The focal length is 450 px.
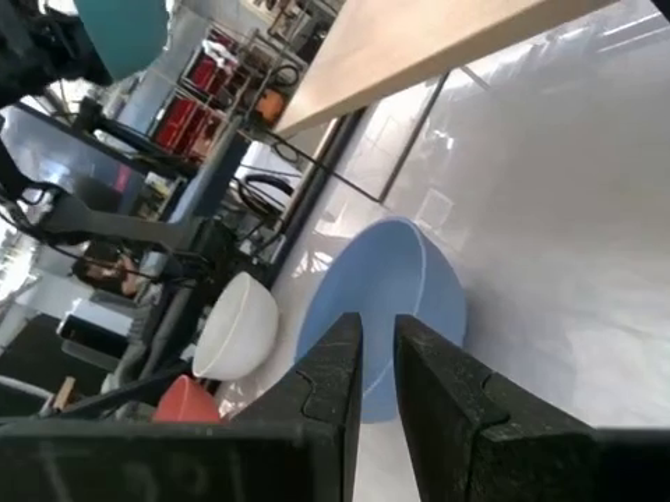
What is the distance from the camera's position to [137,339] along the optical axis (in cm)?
117.6

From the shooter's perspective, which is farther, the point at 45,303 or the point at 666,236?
the point at 45,303

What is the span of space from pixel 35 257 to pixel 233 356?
392.5cm

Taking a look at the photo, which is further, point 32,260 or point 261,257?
point 32,260

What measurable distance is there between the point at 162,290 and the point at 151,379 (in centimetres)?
50.1

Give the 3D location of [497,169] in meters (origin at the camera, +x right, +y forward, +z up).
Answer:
(0.139, 0.387, 0.069)

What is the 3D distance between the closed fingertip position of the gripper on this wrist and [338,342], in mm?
25

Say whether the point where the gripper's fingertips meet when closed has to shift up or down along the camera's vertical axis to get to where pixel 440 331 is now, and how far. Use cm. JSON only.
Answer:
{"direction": "down", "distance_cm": 2.7}

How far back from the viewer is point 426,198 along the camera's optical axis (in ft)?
1.518

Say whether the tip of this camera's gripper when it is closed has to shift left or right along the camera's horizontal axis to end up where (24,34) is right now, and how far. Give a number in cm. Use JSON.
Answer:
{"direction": "left", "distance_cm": 32.2}

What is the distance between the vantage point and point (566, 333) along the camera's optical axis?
0.845 feet

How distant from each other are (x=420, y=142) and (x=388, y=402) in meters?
0.354

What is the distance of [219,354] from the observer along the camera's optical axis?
1.833 ft

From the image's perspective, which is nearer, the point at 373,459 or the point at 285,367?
the point at 373,459

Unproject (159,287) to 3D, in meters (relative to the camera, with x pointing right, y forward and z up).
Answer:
(-0.465, 1.204, -0.098)

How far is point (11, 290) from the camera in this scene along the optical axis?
363.0 centimetres

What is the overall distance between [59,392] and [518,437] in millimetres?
3570

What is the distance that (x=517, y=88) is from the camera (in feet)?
1.384

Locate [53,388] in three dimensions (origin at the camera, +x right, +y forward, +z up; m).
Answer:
(-1.978, 3.160, -0.967)

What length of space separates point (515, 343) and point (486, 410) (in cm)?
24.4

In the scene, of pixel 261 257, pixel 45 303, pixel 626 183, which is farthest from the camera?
pixel 45 303

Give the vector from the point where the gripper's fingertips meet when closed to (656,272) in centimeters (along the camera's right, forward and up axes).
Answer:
(15.5, 12.2, 0.8)

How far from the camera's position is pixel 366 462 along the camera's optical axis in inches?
13.56

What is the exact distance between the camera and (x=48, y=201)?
0.707 m

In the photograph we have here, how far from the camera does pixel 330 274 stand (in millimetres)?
384

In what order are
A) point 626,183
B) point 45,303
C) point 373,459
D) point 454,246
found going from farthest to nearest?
point 45,303 > point 454,246 > point 373,459 > point 626,183

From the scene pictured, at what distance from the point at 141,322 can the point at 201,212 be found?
358mm
